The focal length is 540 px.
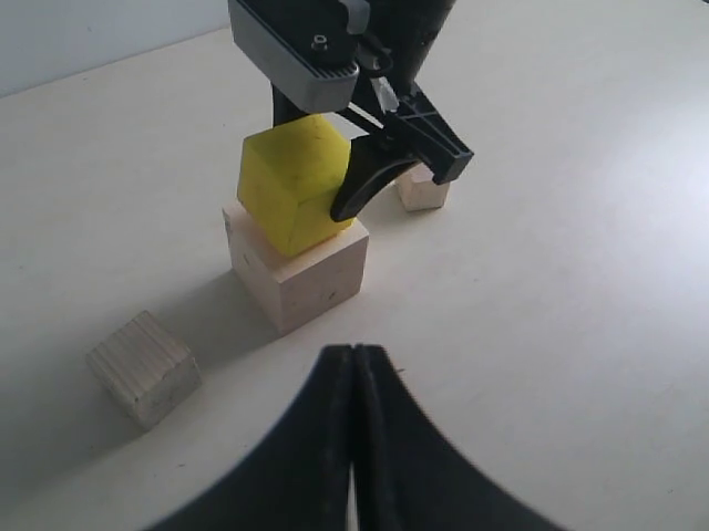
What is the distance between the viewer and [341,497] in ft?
0.218

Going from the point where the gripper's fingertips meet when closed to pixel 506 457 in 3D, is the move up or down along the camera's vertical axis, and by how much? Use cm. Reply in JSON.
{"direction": "down", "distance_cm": 12.0}

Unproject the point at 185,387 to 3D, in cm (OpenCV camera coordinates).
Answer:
(-11.7, 10.3, 38.6)

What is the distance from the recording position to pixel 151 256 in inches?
18.39

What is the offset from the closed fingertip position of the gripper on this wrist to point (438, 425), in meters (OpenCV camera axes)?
(0.060, 0.101, 0.275)

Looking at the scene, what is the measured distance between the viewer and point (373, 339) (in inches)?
17.06

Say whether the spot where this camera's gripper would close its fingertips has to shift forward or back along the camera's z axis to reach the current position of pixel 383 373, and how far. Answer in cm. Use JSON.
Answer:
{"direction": "back", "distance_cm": 1.8}

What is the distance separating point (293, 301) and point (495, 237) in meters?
0.213

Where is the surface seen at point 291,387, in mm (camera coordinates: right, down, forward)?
(-45, 109, 404)

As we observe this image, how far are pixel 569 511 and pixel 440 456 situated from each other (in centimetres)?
35.3

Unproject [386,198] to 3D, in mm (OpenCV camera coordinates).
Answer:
(33, -41, 526)

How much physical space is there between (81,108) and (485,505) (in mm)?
616

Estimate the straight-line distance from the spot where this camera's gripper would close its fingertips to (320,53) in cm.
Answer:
17.9

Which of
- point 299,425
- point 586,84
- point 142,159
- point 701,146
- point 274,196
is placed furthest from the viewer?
point 586,84

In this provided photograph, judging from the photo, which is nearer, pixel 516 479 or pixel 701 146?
pixel 516 479

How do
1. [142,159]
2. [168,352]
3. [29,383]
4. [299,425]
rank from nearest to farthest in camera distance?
[299,425], [168,352], [29,383], [142,159]

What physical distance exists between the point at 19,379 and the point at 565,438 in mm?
394

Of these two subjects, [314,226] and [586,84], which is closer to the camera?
[314,226]

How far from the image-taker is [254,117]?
0.585 m

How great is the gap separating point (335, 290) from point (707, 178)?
421 millimetres

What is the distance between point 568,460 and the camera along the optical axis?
0.386m

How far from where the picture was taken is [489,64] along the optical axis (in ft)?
2.201

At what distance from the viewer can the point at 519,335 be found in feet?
1.456

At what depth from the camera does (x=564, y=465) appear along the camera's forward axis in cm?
38.4

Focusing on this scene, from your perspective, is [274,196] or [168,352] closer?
[274,196]

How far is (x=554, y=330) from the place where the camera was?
449 mm

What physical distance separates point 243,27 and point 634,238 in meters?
0.414
